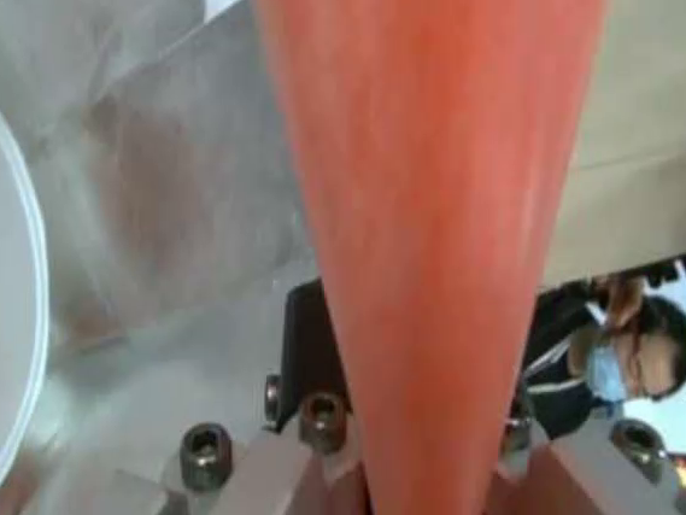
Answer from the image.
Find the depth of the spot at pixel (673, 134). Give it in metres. 0.623 metres
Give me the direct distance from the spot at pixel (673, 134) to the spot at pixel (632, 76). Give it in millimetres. 62 millimetres
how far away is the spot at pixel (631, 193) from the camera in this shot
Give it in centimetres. 65.1 centimetres
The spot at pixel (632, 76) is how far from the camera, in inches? 24.6 inches
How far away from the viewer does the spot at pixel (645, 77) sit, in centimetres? 62.0 centimetres
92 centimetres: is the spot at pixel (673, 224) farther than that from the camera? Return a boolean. False
